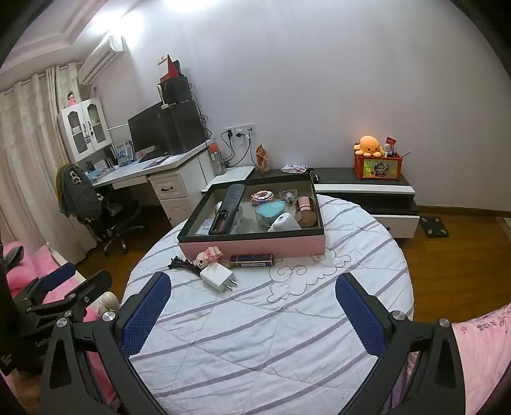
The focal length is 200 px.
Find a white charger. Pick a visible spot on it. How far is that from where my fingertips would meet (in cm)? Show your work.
Where the fingertips would meet: at (253, 273), depth ≈ 12.9 cm
White charger: at (215, 274), depth ≈ 33.0 cm
Ahead = object depth − fingertip depth = 33.0 − 12.9 = 20.1 cm
Right of the fingertips ≈ -6.4 cm
Down from the fingertips ≈ 6.0 cm
Straight-line distance = √(ahead² + right² + down²) = √(20.1² + (-6.4)² + 6.0²) = 21.9 cm
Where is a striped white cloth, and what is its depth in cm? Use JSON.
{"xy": [275, 345], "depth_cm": 22.1}
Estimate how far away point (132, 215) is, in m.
1.867
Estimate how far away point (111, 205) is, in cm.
158.5
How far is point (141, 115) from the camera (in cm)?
140.9
